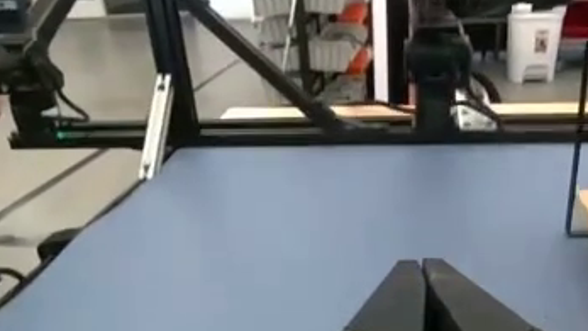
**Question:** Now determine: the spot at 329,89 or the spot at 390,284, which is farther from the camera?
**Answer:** The spot at 329,89 is more distant.

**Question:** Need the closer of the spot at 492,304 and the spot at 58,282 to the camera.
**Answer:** the spot at 492,304

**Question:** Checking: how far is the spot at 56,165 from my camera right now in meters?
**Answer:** 3.12 metres, roughly.

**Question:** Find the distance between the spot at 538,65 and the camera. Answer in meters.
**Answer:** That's 3.64 metres.

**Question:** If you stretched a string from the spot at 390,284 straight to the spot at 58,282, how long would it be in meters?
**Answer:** The distance is about 0.48 metres.

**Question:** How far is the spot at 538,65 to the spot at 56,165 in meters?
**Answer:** 3.08 metres or so.

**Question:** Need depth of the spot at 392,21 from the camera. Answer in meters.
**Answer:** It's about 2.23 metres away.

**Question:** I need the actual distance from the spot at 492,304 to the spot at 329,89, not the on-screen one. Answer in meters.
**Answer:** Around 2.78 metres, point to point.

